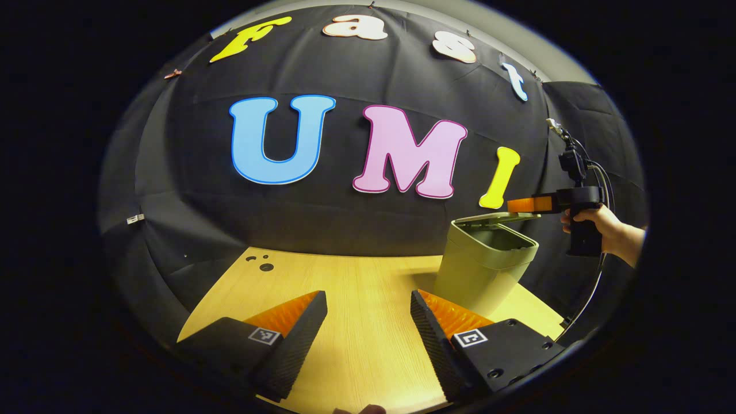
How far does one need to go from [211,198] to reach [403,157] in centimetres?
68.6

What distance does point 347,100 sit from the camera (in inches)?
17.51

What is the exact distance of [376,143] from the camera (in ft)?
1.683

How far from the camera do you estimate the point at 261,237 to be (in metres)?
0.606

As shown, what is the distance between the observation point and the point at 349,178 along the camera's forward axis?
54.8cm

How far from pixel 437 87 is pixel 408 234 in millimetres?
621

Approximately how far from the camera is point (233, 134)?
1.334 feet

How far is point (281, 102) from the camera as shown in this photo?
1.330 feet

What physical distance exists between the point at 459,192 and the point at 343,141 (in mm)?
449

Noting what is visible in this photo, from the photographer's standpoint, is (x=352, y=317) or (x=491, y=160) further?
(x=491, y=160)

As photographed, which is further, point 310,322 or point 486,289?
point 486,289

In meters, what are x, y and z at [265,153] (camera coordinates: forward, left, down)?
(0.460, 0.311, -0.200)

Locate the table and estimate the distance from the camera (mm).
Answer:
(368, 287), 551 mm

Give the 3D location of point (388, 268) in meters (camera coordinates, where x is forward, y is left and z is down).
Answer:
(0.678, -0.072, 0.242)

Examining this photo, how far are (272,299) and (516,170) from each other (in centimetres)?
108.8

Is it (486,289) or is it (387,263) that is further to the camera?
(387,263)

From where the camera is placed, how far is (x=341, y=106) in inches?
17.71

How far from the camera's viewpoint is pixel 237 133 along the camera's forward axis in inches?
16.08
